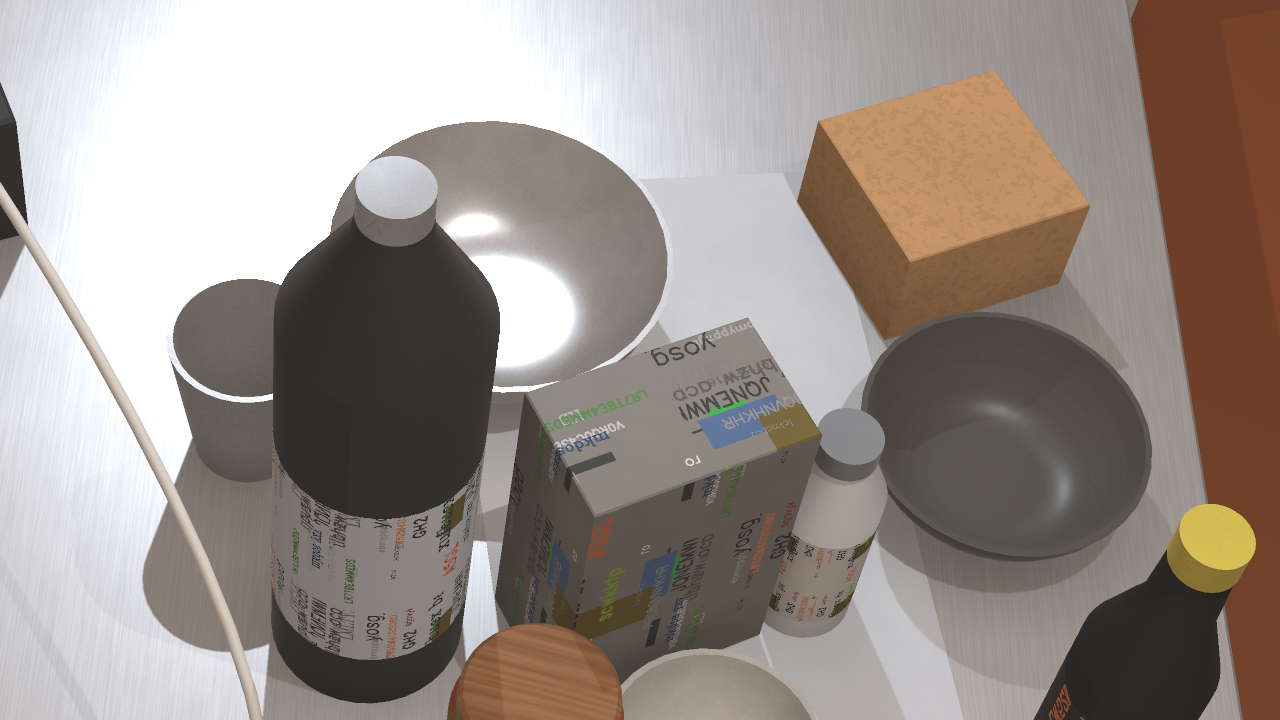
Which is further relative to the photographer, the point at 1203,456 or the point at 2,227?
the point at 1203,456

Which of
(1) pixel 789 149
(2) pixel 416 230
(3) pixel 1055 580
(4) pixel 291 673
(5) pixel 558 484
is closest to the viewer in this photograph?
(2) pixel 416 230

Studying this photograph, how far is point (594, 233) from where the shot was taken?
51.13 inches

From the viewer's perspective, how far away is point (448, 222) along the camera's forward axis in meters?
1.303

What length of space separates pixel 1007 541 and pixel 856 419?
0.164 metres

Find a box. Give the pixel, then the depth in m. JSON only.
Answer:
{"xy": [657, 498], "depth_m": 1.034}

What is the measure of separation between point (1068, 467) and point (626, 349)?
0.233 meters

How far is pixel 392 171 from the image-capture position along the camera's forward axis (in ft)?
3.047

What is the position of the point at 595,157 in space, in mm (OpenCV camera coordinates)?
(-23, -103, 1290)

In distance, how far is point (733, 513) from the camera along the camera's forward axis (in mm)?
1078

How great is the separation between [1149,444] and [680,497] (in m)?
0.298

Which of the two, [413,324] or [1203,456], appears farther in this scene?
[1203,456]

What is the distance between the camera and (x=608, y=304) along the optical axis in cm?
128.1

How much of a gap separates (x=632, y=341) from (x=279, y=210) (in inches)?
8.19

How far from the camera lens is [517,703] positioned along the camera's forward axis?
40.05 inches

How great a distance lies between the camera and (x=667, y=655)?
1.137 m

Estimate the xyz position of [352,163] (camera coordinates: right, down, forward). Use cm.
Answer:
(-15.1, -10.3, 133.3)

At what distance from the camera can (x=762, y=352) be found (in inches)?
42.54
